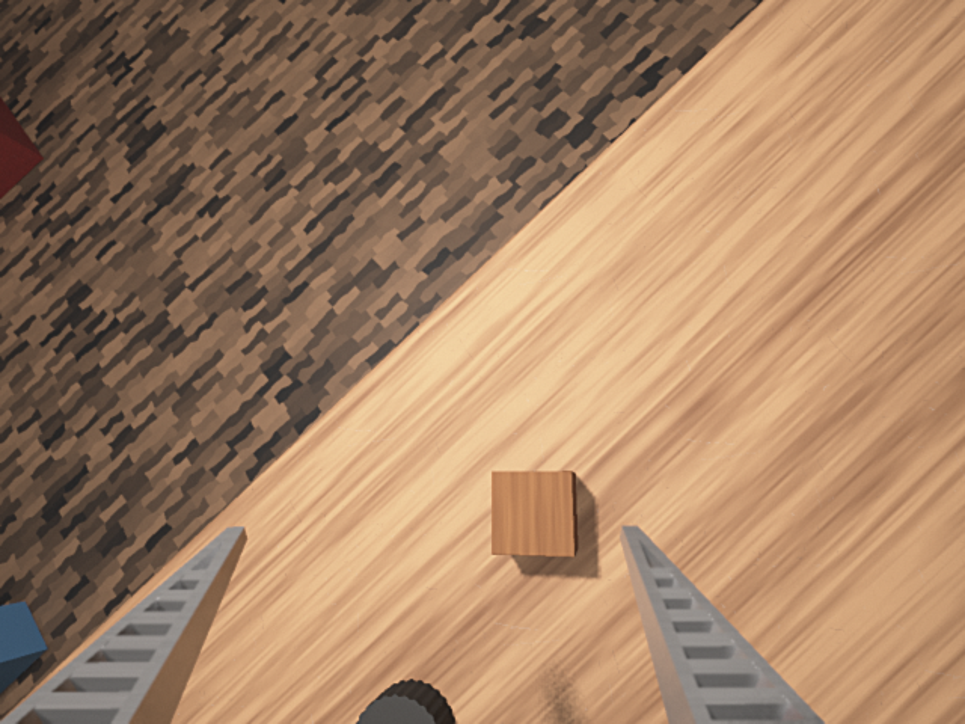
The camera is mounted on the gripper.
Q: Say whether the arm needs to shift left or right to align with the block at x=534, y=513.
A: right
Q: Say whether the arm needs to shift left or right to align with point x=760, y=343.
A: right
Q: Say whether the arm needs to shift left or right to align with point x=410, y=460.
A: left
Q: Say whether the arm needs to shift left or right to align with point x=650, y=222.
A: right
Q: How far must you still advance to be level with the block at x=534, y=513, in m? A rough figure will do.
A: 0.12
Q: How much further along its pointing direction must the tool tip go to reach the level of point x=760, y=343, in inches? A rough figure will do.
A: 8
